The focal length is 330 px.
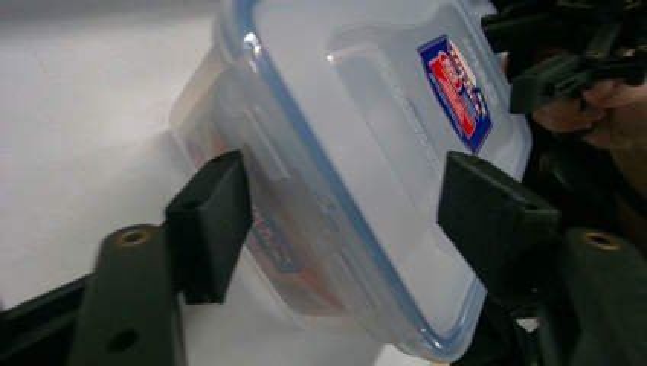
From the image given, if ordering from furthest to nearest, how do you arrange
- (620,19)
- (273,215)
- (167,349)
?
(620,19) → (273,215) → (167,349)

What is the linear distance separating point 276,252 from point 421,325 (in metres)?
0.053

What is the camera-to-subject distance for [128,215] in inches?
4.62

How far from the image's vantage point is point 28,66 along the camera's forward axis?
0.115 m

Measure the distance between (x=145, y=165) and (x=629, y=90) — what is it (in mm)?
269

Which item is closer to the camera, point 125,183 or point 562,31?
point 125,183

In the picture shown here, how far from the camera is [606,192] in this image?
34.2cm

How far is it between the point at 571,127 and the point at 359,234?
25.2 cm

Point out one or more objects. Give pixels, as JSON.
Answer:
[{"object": "container", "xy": [359, 153]}]

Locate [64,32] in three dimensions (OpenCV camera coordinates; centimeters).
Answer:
(-10.0, -5.8, 12.7)

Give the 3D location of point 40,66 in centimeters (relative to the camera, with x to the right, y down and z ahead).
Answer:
(-10.1, -4.2, 11.8)

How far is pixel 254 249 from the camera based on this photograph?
0.132 meters

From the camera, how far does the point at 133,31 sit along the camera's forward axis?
0.145m

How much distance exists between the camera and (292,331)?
0.138 meters

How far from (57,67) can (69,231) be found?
0.204 ft

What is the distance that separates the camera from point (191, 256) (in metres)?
0.070

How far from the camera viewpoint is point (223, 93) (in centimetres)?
9.0

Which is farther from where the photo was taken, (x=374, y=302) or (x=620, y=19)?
(x=620, y=19)
